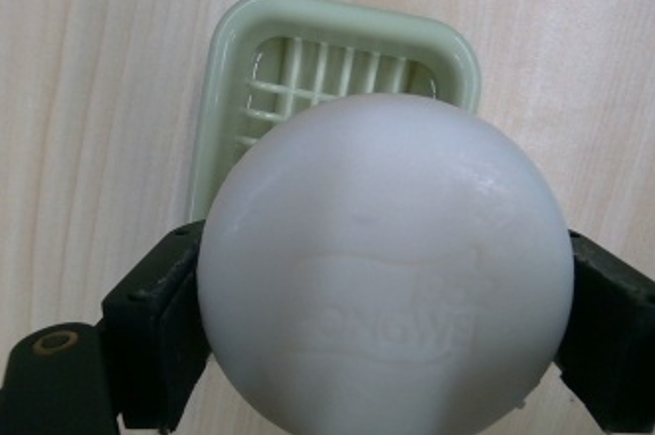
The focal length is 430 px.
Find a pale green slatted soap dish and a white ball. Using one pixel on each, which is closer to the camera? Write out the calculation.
Pale green slatted soap dish: pixel (305, 50), depth ≈ 14.3 cm
White ball: pixel (386, 271), depth ≈ 6.7 cm
Comparison: 6.7 < 14.3
Closer: white ball
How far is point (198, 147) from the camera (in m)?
0.14
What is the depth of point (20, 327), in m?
0.18
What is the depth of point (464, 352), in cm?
7.0
